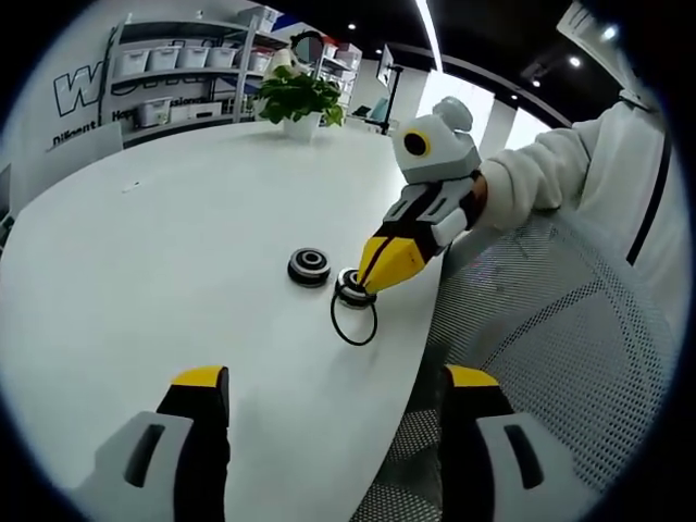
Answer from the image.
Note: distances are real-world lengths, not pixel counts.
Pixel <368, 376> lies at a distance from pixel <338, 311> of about 0.069 m.
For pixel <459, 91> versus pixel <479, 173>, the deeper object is pixel <459, 91>.
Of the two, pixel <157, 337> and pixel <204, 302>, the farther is pixel <204, 302>.
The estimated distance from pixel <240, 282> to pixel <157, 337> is 0.102 m.
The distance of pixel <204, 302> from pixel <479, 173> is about 0.291 m.
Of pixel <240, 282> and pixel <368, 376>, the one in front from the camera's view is pixel <368, 376>.
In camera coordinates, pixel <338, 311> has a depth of 0.213 m.
